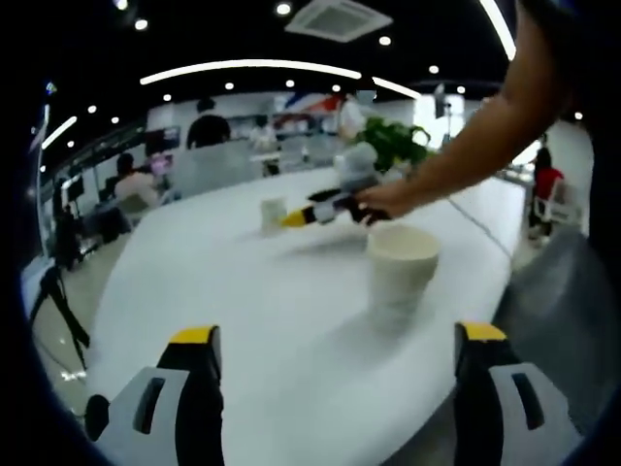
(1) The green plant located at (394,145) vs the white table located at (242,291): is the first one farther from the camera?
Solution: Yes.
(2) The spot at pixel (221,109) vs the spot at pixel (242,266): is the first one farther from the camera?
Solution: Yes.
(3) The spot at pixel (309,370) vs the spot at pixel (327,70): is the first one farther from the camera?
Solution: No.
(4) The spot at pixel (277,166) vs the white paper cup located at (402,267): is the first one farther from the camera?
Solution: Yes.
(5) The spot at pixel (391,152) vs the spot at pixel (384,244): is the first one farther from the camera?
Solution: Yes.
